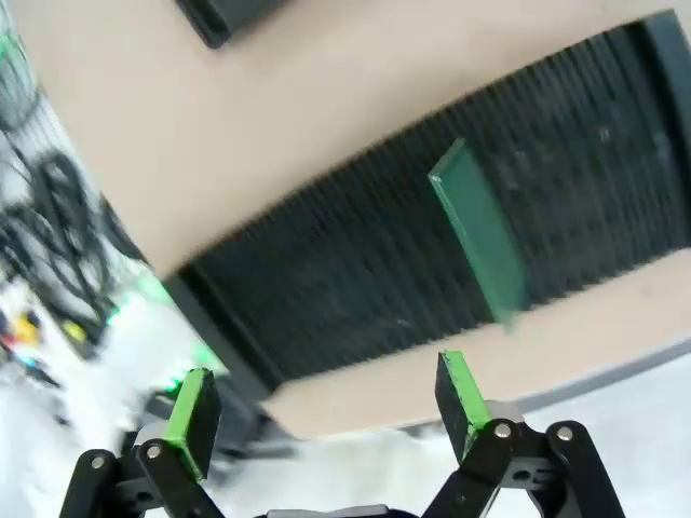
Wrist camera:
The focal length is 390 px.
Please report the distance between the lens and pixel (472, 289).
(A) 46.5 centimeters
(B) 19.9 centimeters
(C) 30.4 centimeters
(C)
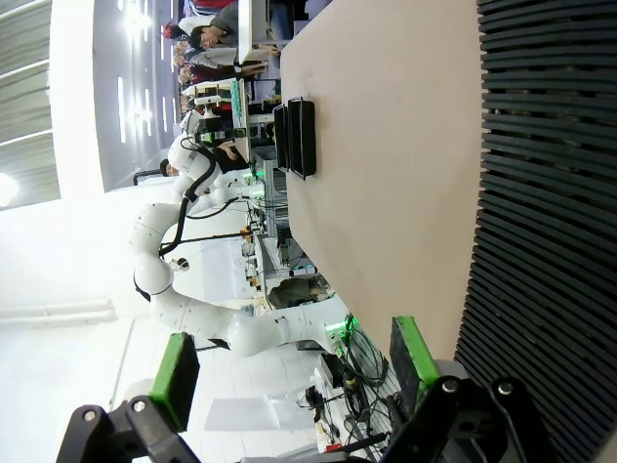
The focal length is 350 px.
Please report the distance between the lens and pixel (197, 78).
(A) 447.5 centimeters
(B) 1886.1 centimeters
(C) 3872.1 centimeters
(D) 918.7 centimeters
(A)
